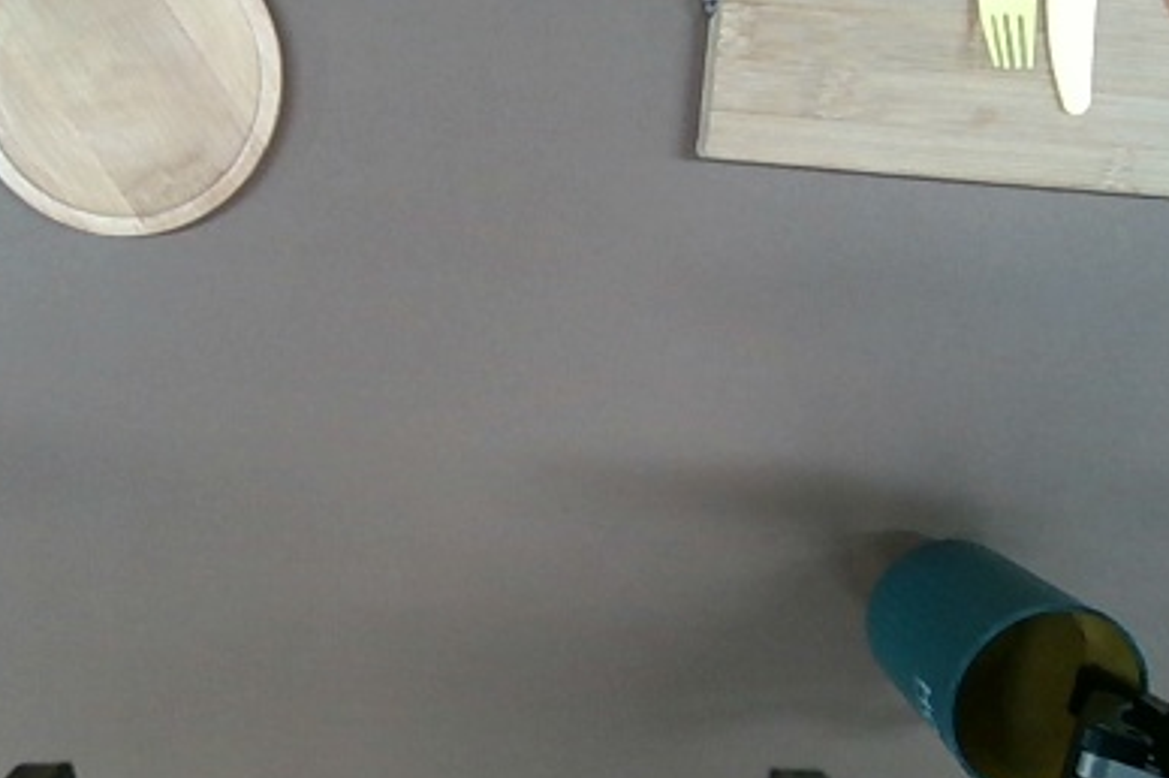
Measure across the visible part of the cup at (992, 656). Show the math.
True size ≈ 7.3 cm
Endpoints: (936, 727), (1050, 586)
Apparent size = √((1050 − 936)² + (727 − 586)²) = 181 px
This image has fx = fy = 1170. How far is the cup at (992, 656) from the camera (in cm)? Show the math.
Depth = focal length × true size ÷ apparent size = 1170 × 7.3 ÷ 181 = 47.2 cm
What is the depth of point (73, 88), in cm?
49.2
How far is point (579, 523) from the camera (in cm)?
54.9
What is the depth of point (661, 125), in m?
0.515
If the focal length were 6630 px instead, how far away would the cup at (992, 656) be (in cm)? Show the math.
Depth = focal length × true size ÷ apparent size = 6630 × 7.3 ÷ 181 = 267.4 cm
